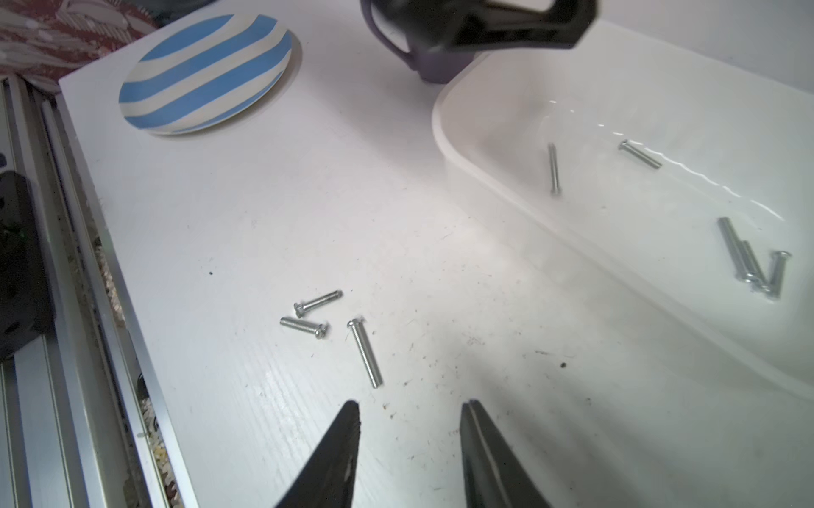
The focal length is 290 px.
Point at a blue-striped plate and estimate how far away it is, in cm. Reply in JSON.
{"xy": [213, 67], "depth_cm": 33.6}
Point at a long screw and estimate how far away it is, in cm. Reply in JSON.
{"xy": [354, 323], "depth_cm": 19.2}
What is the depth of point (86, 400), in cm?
19.3
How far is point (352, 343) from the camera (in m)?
0.193
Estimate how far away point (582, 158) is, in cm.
23.2
